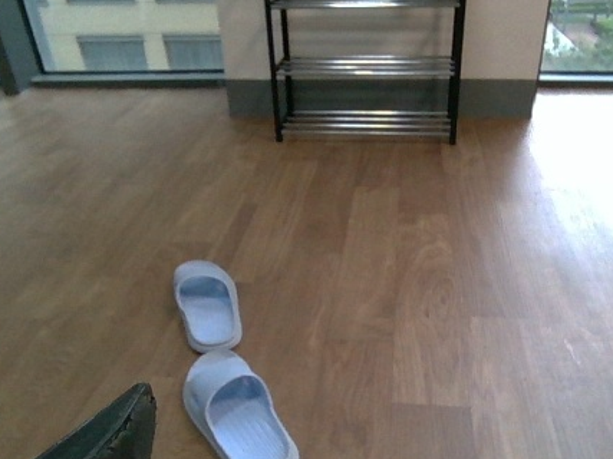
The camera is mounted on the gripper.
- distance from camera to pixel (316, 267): 106.8 cm
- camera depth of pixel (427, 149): 156.4 cm
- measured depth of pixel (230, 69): 182.5 cm
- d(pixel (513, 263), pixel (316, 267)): 37.0 cm
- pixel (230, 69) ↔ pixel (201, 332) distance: 115.1 cm
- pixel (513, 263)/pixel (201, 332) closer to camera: Pixel (201, 332)
